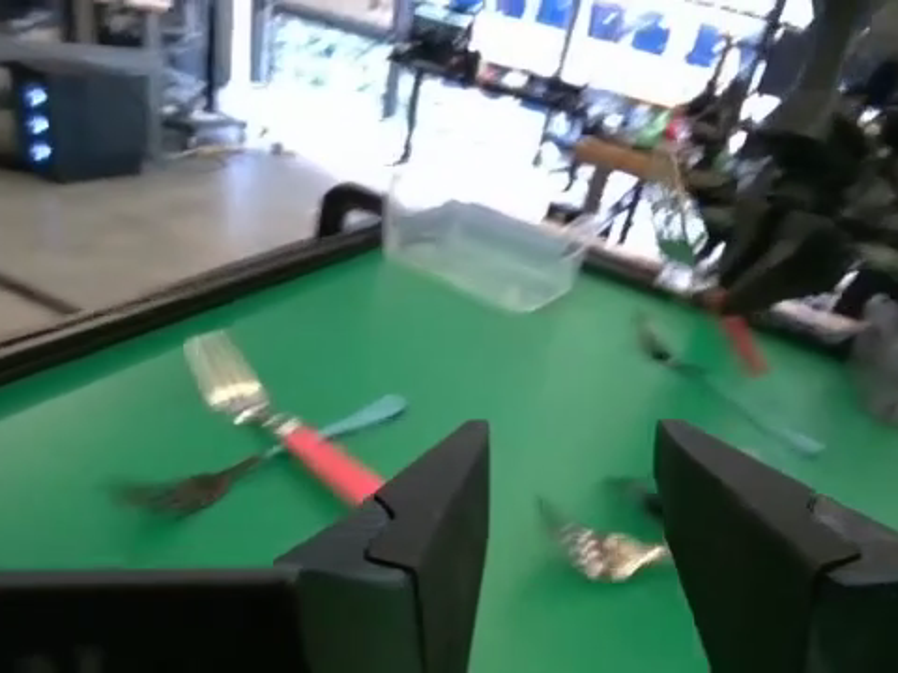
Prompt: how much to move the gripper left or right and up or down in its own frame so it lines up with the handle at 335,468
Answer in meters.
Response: You'd move 0.103 m to the left and 0.108 m down.

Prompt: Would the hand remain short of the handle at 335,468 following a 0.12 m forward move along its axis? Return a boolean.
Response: True

